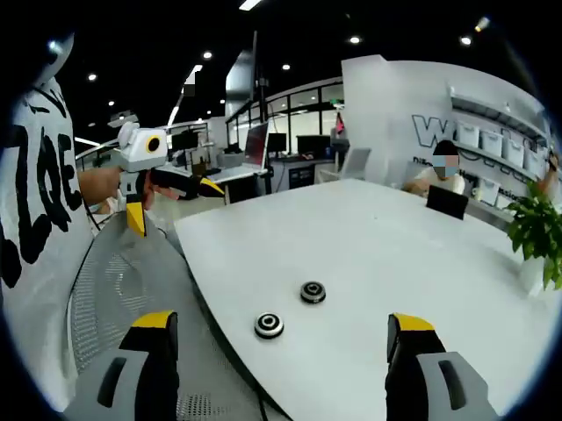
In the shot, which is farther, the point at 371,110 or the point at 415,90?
the point at 371,110

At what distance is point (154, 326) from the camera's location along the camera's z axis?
7.1 cm

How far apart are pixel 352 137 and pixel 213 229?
236.2 cm

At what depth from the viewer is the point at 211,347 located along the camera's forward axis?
206mm

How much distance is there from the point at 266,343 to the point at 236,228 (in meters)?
0.376

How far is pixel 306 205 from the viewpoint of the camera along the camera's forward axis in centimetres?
68.4

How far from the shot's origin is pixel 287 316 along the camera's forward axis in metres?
0.263

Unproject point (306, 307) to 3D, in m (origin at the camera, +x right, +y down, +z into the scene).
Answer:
(0.039, 0.136, 0.277)

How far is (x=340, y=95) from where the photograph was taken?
2600 mm

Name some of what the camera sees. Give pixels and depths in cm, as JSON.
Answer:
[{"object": "wheels", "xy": [268, 324], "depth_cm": 23.4}]

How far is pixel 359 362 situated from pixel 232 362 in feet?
0.559

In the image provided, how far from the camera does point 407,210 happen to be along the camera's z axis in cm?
60.8

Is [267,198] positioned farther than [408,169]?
No

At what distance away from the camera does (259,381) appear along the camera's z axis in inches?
6.52

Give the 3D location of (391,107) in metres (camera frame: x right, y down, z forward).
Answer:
(1.329, -1.426, 1.663)

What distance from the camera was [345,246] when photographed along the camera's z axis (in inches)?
16.89

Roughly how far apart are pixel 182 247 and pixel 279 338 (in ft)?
1.210

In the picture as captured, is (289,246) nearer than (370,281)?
No
